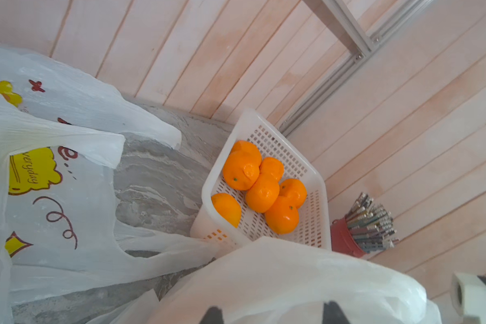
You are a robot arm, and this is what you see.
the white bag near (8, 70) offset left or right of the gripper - left by 33.0cm
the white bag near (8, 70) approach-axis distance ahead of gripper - 28.9cm
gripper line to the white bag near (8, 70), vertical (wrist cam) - up by 2.8cm
